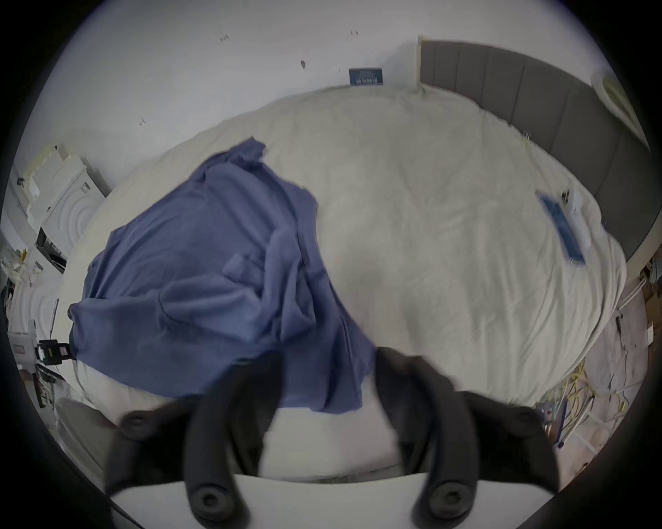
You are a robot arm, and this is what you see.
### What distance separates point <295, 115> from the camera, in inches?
Roughly 18.1 in.

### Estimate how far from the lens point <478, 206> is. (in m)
That's 0.208 m.

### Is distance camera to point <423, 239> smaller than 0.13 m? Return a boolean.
False

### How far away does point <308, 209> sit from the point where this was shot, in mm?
That's 227 mm.

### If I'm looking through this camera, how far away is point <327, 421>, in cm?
12.8 cm from the camera.

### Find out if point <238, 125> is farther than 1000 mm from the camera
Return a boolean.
False

